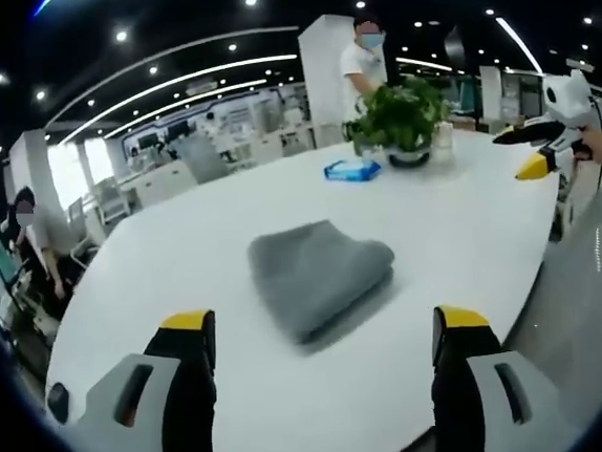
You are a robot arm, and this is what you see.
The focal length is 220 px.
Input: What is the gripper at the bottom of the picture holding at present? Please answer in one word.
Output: Nothing
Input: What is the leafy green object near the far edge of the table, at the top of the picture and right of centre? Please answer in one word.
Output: Plant
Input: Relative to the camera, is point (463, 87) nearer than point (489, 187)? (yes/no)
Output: no
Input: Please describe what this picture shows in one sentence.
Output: The picture shows a folded grey cloth on a large white table in an office, with a green plant, a blue packet and people in the background and two gripper fingers with yellow tips in the foreground.
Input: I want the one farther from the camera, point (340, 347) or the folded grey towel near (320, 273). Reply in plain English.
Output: Between point (340, 347) and the folded grey towel near (320, 273), the one lying at greater depth is the folded grey towel near (320, 273).
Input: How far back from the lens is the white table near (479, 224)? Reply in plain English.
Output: The range from the camera to the white table near (479, 224) is 34 cm.
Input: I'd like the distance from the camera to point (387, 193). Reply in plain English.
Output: The z-distance from the camera to point (387, 193) is 55 cm.
